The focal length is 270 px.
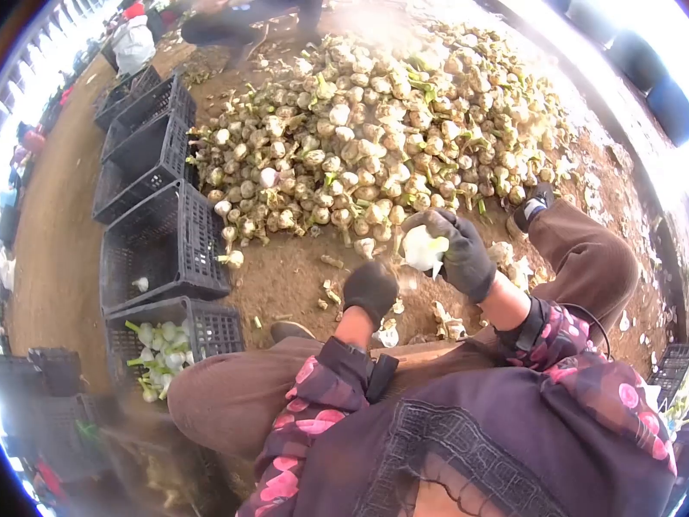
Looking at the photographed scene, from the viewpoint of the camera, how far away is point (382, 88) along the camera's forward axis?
59.6 centimetres

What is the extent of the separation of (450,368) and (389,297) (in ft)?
0.46

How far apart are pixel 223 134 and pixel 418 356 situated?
0.86 meters

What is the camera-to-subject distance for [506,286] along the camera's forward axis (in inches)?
11.18

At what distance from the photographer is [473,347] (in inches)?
14.60

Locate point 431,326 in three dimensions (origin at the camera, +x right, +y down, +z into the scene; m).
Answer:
(0.229, 0.180, 0.661)

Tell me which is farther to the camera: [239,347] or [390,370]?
[239,347]

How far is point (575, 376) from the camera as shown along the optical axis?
5.57 inches

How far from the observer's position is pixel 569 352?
8.98 inches

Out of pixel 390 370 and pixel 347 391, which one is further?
pixel 390 370

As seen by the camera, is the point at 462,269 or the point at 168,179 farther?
the point at 168,179

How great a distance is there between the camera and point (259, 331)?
0.71m

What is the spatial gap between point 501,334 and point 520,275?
43.2 cm

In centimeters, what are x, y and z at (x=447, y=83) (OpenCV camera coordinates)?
(28.7, -51.3, 60.5)

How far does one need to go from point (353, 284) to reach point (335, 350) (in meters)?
0.11

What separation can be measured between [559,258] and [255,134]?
851mm

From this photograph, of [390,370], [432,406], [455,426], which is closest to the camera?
[455,426]

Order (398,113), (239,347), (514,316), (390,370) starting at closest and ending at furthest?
(514,316), (390,370), (398,113), (239,347)

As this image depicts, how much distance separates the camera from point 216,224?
77.1 centimetres

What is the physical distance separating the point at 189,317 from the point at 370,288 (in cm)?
41.8

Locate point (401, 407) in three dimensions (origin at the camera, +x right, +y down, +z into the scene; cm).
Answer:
(5.0, 13.4, 20.8)

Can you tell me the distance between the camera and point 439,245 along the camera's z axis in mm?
254

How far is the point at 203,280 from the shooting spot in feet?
2.06
